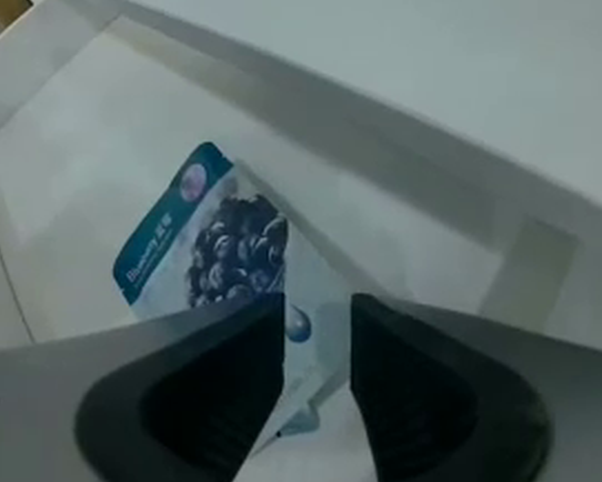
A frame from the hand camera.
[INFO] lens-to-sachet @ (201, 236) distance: 0.19 meters
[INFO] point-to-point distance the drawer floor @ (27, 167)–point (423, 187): 0.36 meters
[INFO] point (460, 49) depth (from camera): 0.07 meters
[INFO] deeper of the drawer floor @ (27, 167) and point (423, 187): The drawer floor @ (27, 167)
